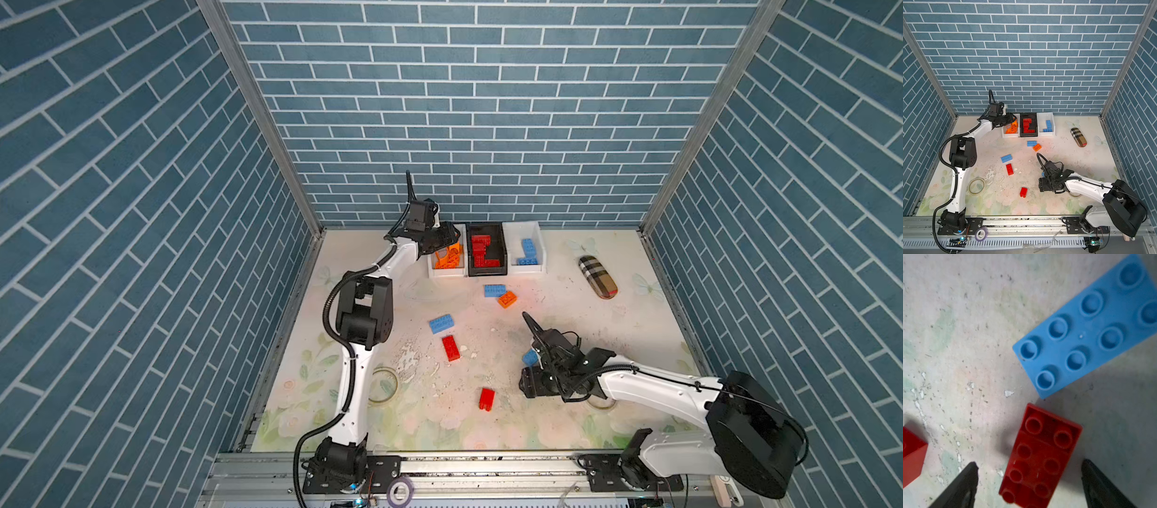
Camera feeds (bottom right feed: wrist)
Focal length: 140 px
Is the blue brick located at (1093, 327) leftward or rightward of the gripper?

Right.

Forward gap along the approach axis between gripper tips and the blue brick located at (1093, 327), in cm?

0.5 cm.

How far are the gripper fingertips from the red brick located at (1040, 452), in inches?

0.9 in.

